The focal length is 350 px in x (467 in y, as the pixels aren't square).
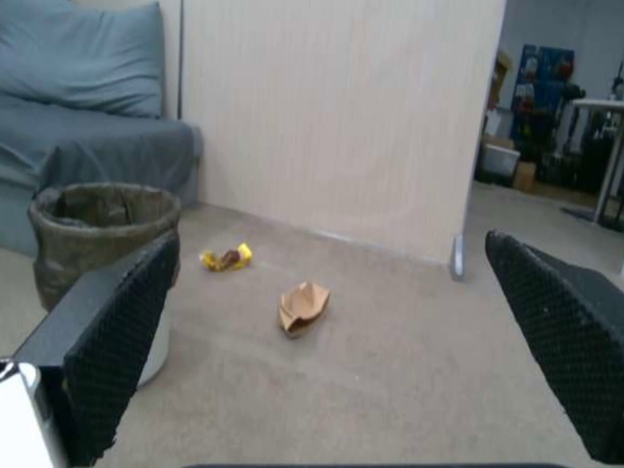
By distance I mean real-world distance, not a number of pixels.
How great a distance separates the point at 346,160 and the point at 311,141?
168 millimetres

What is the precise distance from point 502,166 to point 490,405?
11.857ft

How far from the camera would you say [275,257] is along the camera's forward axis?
1.305m

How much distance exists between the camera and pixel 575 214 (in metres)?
3.113

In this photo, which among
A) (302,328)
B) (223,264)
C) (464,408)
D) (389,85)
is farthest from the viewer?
(389,85)

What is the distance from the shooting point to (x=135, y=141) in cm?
120.1

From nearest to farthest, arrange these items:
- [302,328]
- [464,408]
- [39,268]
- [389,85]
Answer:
[39,268] < [464,408] < [302,328] < [389,85]

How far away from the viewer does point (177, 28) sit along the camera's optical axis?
1.602 meters

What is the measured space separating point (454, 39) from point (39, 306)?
4.850ft

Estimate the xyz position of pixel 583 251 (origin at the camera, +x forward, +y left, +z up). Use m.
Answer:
(2.037, -1.552, -0.078)

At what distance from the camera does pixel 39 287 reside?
58.9cm

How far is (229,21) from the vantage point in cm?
154.2

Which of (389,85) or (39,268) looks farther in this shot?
(389,85)

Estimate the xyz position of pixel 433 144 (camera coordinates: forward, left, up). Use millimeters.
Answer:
(1445, -498, 274)

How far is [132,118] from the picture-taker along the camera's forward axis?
1503 millimetres

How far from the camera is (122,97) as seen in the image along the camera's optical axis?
4.824 ft

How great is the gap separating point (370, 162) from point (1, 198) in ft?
4.228

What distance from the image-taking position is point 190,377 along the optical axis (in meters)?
0.709

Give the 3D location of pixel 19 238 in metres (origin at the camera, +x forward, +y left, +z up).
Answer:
(1.034, 0.885, -0.010)

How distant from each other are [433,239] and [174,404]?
120.7 cm

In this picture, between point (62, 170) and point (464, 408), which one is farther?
point (62, 170)

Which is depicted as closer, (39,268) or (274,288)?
(39,268)

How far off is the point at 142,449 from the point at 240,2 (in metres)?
1.396
